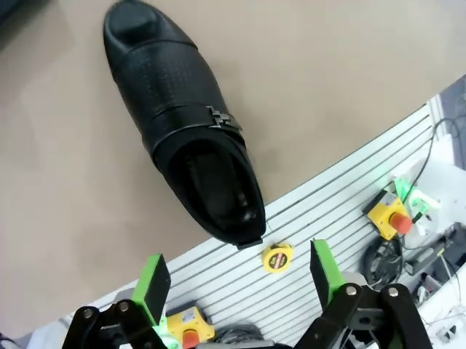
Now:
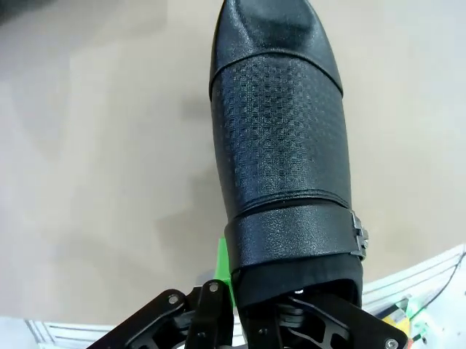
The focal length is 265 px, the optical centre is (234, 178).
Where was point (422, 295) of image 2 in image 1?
[407, 174]
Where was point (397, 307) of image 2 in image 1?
[385, 192]
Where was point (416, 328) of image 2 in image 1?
[414, 207]
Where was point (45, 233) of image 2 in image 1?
[54, 230]
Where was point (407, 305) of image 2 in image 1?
[395, 186]
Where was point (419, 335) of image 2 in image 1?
[420, 213]
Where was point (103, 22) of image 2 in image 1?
[31, 61]
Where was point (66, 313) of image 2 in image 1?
[95, 290]
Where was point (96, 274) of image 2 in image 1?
[102, 243]
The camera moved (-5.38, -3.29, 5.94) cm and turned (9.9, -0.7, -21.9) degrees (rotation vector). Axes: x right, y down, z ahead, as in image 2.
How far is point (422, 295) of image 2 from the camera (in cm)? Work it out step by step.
Match in image 1: (407, 174)
Lens distortion: too large to triangulate
Depth by eye ≈ 45.3 cm
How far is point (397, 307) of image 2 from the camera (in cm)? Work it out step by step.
Match in image 1: (385, 192)
Lens distortion: too large to triangulate
Depth by eye ≈ 43.7 cm
